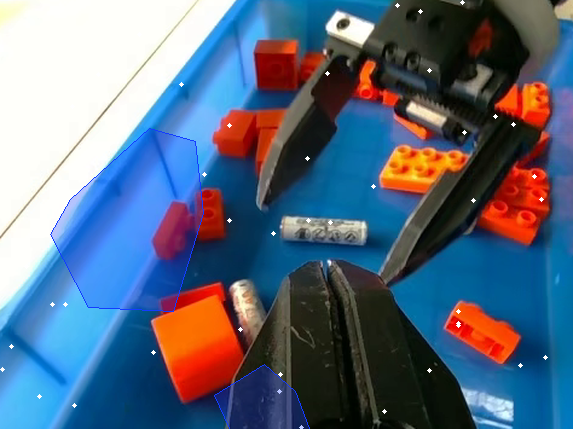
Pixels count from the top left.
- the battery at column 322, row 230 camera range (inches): 9.8
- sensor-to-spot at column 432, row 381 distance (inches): 2.4
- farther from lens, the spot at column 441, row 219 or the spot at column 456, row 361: spot at column 456, row 361
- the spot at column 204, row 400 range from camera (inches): 7.9
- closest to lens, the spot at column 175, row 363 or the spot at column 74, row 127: spot at column 175, row 363
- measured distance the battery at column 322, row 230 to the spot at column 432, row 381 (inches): 7.3
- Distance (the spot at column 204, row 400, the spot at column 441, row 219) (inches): 4.9
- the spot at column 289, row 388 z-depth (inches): 2.3
